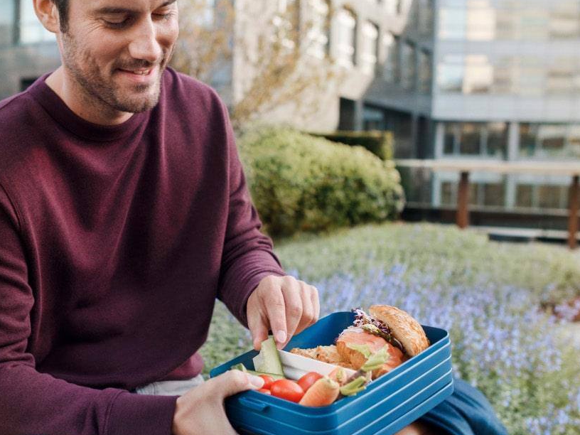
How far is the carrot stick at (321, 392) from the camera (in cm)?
133.2
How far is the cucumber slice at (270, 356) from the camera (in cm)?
160.8
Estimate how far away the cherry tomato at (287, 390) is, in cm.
138.3
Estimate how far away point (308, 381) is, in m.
1.427
